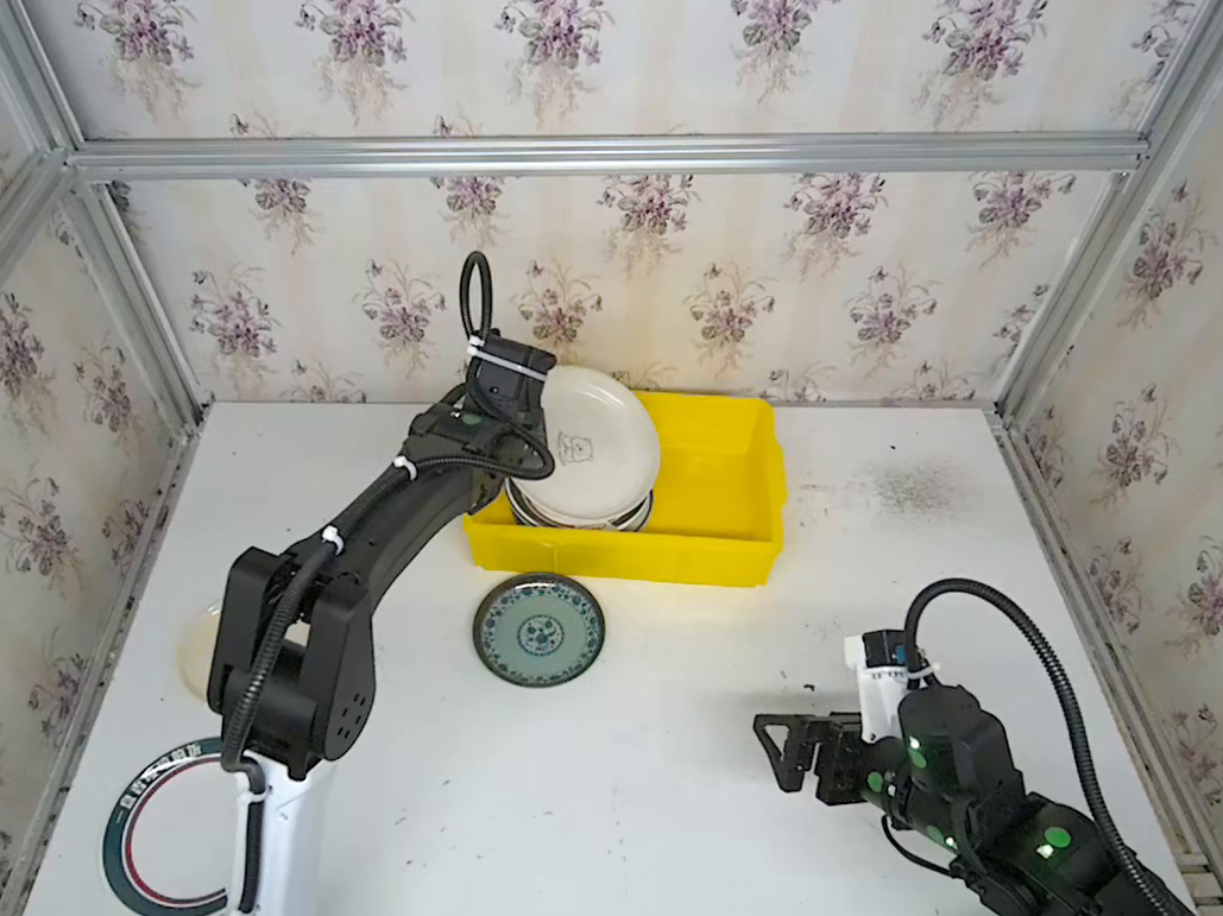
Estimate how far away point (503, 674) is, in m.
0.954
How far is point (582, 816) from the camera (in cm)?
86.7
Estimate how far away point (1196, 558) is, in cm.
94.7
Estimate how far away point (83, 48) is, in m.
0.936
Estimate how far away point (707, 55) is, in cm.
95.0
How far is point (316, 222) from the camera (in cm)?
109.8
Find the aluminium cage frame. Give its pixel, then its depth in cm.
(71, 165), 94.3 cm
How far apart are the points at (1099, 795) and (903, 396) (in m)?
0.825
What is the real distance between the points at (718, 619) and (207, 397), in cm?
78.9
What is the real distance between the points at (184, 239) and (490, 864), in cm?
84.8
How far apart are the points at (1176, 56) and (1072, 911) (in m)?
0.880
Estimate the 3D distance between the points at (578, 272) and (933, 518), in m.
0.562
